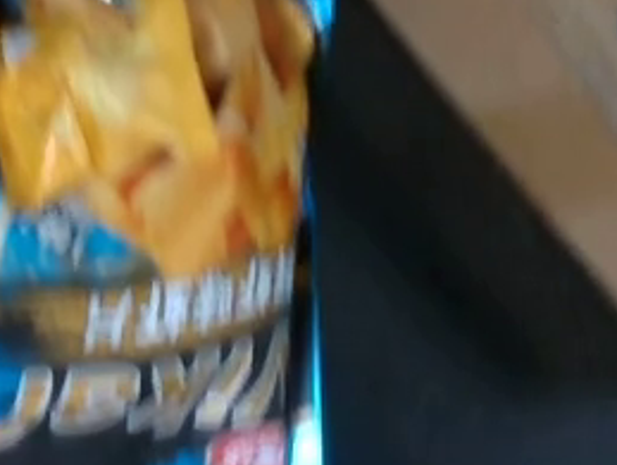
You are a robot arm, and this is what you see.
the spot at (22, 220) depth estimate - 47.0 centimetres
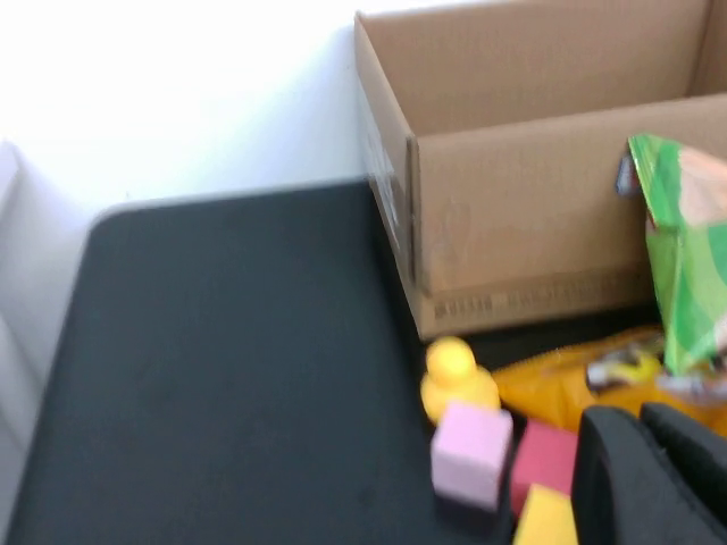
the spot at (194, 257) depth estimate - 58.4 centimetres
